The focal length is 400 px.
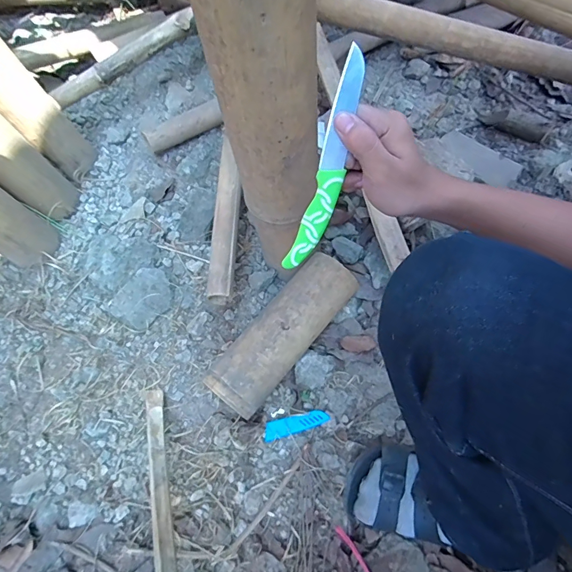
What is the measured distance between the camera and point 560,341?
210 millimetres

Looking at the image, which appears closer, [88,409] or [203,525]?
[203,525]

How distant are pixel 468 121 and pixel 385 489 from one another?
69.8 cm

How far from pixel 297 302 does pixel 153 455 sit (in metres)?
0.278

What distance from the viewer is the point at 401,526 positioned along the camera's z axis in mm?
505

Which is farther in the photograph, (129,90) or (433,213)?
(129,90)

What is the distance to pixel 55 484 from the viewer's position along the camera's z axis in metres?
0.611

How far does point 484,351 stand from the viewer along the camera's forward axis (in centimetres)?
20.8

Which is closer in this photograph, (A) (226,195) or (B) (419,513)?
(B) (419,513)

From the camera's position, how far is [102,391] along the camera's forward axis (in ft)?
2.111

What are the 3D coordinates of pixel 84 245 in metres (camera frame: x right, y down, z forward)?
(-0.359, -0.073, 0.722)

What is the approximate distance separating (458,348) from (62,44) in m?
1.019

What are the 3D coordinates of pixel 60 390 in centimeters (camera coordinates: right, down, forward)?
(-35.9, 16.6, 65.2)

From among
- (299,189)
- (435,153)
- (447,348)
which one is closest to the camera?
(447,348)

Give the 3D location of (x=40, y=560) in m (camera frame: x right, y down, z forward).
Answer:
(-0.339, 0.379, 0.572)

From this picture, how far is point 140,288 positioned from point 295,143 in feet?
1.270

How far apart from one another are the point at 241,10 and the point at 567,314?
11.69 inches

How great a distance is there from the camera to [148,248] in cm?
69.7

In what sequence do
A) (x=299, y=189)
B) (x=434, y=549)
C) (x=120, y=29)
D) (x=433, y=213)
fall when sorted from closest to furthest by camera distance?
(x=433, y=213) < (x=299, y=189) < (x=434, y=549) < (x=120, y=29)

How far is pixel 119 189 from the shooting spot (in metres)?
0.779

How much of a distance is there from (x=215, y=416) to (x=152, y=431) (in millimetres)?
96

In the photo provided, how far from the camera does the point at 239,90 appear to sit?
0.353 metres

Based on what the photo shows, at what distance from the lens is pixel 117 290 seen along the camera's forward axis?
66.9 cm
